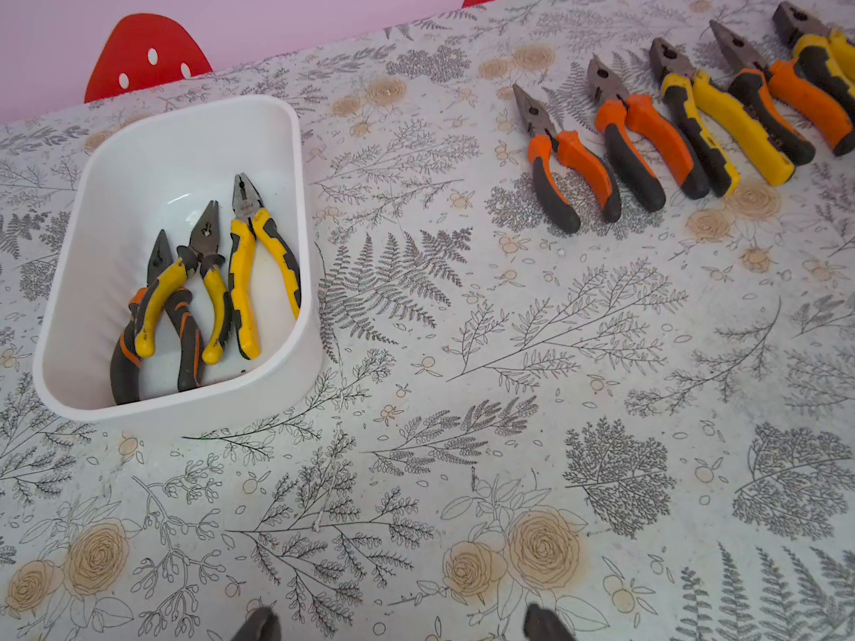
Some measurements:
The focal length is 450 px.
<question>Is the fingertip distance to the white storage box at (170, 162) shorter than 0.2 m? Write 1 for yes and 0 for no.</question>
<answer>0</answer>
<question>Looking at the image, is the yellow-handled pliers at (254, 226) situated on the gripper's left or right?</question>
<answer>left</answer>
<question>Do the fingers need to come up or go down in the wrist cam's view to aim at the yellow-handled pliers at (254, 226)?</question>
<answer>up</answer>
